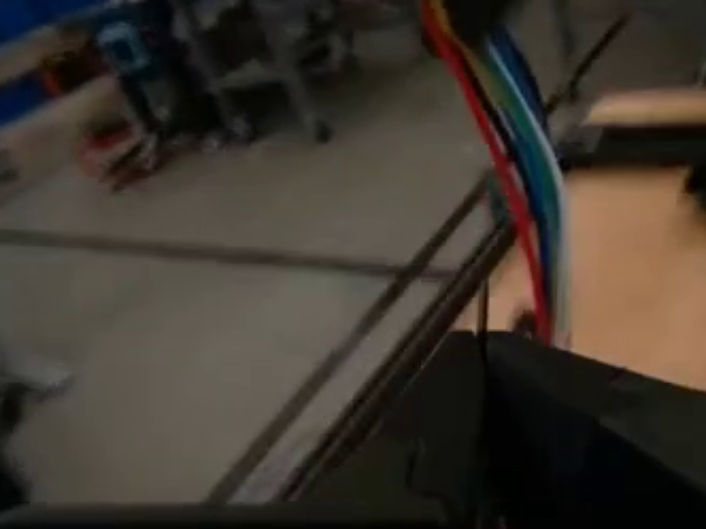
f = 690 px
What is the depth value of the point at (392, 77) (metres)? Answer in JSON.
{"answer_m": 4.03}
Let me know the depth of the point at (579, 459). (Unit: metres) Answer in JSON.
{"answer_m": 0.07}
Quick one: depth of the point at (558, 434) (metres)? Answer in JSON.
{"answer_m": 0.07}
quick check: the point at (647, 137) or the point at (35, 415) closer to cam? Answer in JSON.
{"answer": "point at (647, 137)"}
